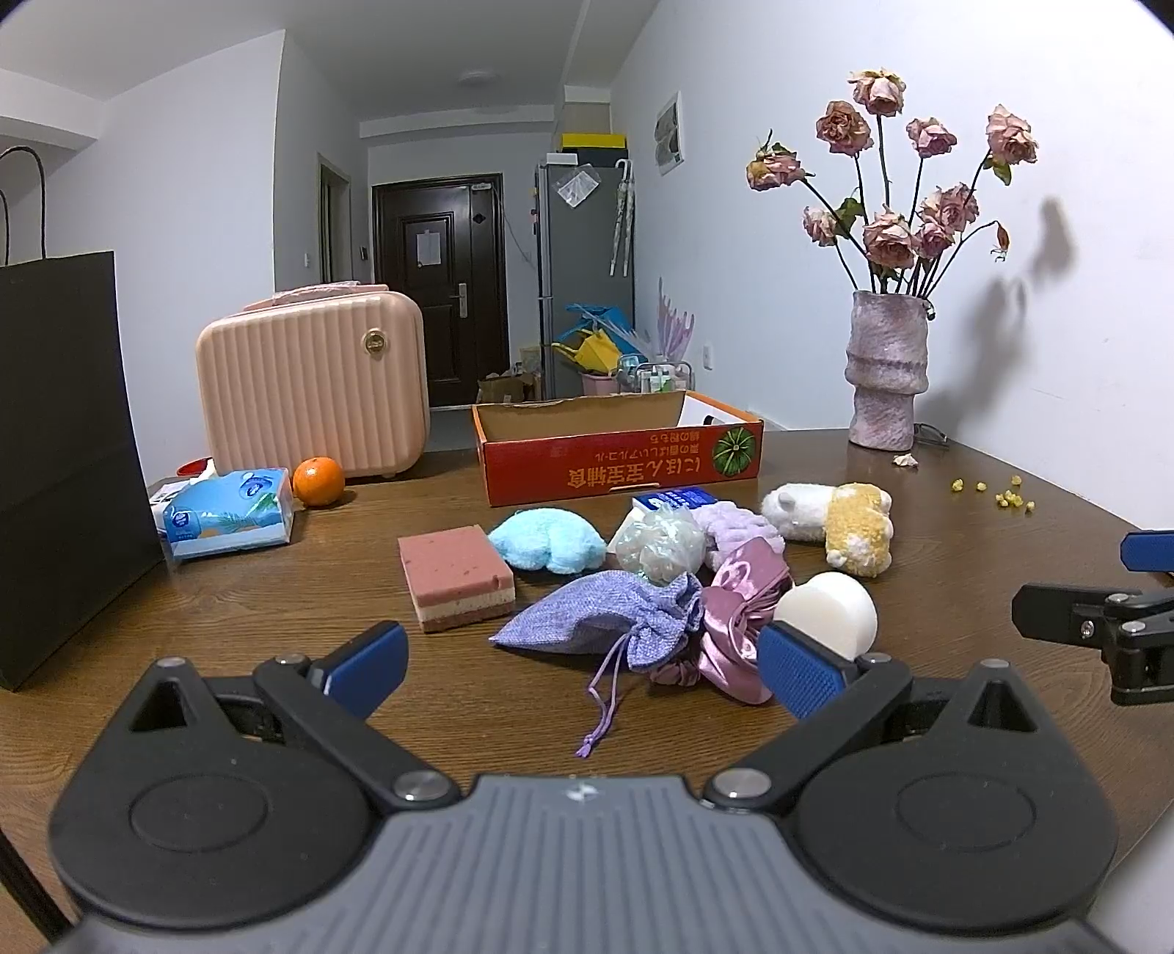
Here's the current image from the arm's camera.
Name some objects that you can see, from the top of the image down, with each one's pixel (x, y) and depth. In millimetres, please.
- pink suitcase: [338, 372]; 614 mm
- red cardboard box: [589, 446]; 582 mm
- orange fruit: [317, 481]; 580 mm
- blue tissue pack: [693, 497]; 521 mm
- blue tissue pack: [235, 511]; 465 mm
- white and yellow plush: [853, 523]; 402 mm
- lavender plush toy: [727, 526]; 406 mm
- light blue plush toy: [558, 541]; 426 mm
- crumpled clear plastic bag: [667, 544]; 400 mm
- pink satin pouch: [745, 592]; 330 mm
- white round object: [835, 610]; 282 mm
- purple drawstring pouch: [621, 616]; 296 mm

